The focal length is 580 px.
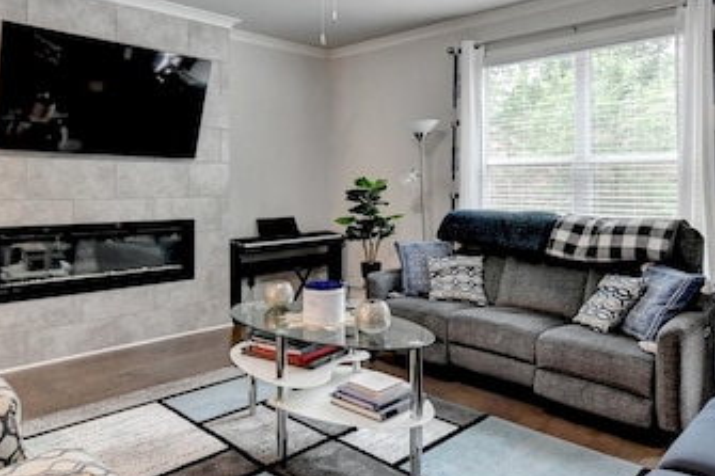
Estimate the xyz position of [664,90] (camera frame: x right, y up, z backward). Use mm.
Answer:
(2029, 985, -3757)

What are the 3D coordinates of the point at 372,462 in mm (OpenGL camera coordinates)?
(66, -970, -2638)

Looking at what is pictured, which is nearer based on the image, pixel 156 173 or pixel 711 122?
pixel 711 122

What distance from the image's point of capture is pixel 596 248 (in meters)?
3.54

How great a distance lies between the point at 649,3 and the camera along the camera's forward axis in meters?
3.74

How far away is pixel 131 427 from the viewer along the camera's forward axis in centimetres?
299

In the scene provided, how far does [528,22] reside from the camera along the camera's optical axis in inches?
173

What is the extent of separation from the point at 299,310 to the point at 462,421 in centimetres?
101

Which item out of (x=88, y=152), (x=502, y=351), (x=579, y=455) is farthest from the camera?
(x=88, y=152)

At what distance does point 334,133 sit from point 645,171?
3.15 meters

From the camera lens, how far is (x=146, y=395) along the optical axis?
3.42m

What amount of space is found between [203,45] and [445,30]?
206 cm

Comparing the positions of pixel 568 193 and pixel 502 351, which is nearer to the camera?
pixel 502 351

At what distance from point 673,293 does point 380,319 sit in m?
1.57

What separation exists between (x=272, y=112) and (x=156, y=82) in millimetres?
1398

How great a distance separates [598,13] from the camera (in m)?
3.99

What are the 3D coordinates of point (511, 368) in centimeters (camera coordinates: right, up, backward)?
(87, -72, -336)

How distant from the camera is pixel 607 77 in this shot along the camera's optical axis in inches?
158

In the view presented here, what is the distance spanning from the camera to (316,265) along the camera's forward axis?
5.66m

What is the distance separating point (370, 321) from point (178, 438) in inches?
44.1

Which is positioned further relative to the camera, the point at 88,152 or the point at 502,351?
the point at 88,152

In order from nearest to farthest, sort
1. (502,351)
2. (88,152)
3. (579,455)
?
(579,455) < (502,351) < (88,152)

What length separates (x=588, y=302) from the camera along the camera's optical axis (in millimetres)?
3384
